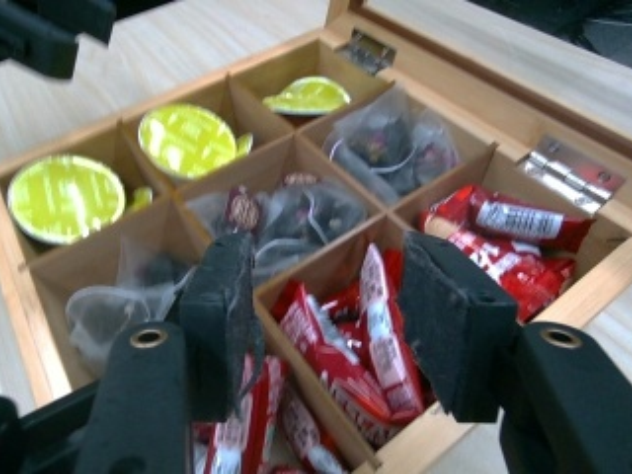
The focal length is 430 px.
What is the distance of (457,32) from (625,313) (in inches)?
12.05

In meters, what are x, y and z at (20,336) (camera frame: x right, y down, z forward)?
(-0.109, 0.037, 0.152)

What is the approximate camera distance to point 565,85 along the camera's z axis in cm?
36.9

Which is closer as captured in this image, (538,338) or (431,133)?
(538,338)

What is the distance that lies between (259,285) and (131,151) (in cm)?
12.4

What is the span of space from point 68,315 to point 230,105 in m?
0.155

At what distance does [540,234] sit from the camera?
192mm

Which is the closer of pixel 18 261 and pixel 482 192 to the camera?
pixel 18 261

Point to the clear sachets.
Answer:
[287, 224]

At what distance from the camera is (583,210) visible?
0.617ft

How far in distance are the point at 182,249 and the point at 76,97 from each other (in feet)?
0.846

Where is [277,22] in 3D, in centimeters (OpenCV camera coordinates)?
(-4.1, -22.6, 44.9)

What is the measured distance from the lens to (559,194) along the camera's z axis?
19.4cm

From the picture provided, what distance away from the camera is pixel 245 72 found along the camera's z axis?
0.260 m

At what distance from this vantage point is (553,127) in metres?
0.200

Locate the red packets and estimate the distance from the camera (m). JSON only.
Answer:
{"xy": [366, 334], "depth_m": 0.158}

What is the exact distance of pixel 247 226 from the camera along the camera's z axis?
0.632ft

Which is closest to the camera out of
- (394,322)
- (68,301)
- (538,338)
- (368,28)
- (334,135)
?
(538,338)

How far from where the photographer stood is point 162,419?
48 millimetres
